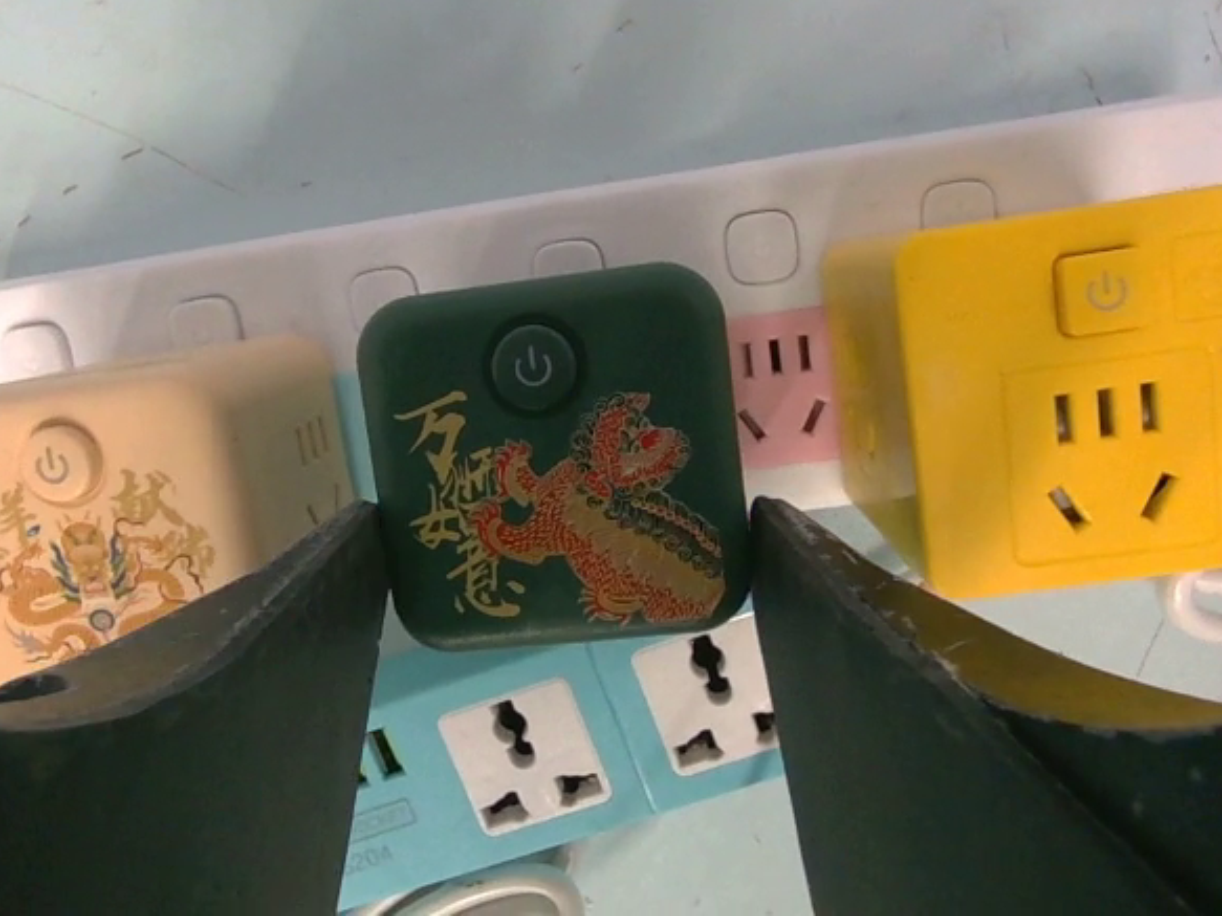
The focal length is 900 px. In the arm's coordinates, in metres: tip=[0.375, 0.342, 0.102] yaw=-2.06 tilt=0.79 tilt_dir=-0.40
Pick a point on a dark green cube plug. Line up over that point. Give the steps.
Dark green cube plug: at (541, 382)
Spot straight below the gripper: (567, 520)
Gap right in the picture ~ -0.002 m
Gap up in the picture ~ 0.024 m
Picture right, in the arm's axes = (cos(yaw), sin(yaw)) = (cos(-2.06), sin(-2.06)) = (-0.470, -0.883)
Picture up, in the arm's axes = (-sin(yaw), cos(yaw)) = (0.883, -0.470)
Move = gap right * picture right + gap up * picture up = -0.002 * (-0.470, -0.883) + 0.024 * (0.883, -0.470) = (0.022, -0.010) m
Goal = tip + move = (0.375, 0.342) + (0.022, -0.010) = (0.397, 0.332) m
Distance to move = sqrt(0.022**2 + (-0.010)**2) = 0.024 m
Already lined up (within 0.02 m)? 0.024 >= 0.02, so no
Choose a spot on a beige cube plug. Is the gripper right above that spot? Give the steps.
Beige cube plug: at (128, 476)
Spot straight below the gripper: (567, 520)
Gap right in the picture ~ -0.072 m
Gap up in the picture ~ 0.007 m
Picture right, in the arm's axes = (cos(yaw), sin(yaw)) = (cos(-2.06), sin(-2.06)) = (-0.470, -0.883)
Picture up, in the arm's axes = (-sin(yaw), cos(yaw)) = (0.883, -0.470)
Move = gap right * picture right + gap up * picture up = -0.072 * (-0.470, -0.883) + 0.007 * (0.883, -0.470) = (0.040, 0.060) m
Goal = tip + move = (0.375, 0.342) + (0.040, 0.060) = (0.415, 0.402) m
Distance to move = sqrt(0.040**2 + 0.060**2) = 0.072 m
Lined up (within 0.02 m)? 0.072 >= 0.02, so no
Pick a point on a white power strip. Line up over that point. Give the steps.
White power strip: at (745, 223)
Spot straight below the gripper: (567, 520)
Gap right in the picture ~ 0.033 m
Gap up in the picture ~ 0.054 m
Picture right, in the arm's axes = (cos(yaw), sin(yaw)) = (cos(-2.06), sin(-2.06)) = (-0.470, -0.883)
Picture up, in the arm's axes = (-sin(yaw), cos(yaw)) = (0.883, -0.470)
Move = gap right * picture right + gap up * picture up = 0.033 * (-0.470, -0.883) + 0.054 * (0.883, -0.470) = (0.032, -0.055) m
Goal = tip + move = (0.375, 0.342) + (0.032, -0.055) = (0.407, 0.287) m
Distance to move = sqrt(0.032**2 + (-0.055)**2) = 0.064 m
Already lined up (within 0.02 m)? 0.064 >= 0.02, so no
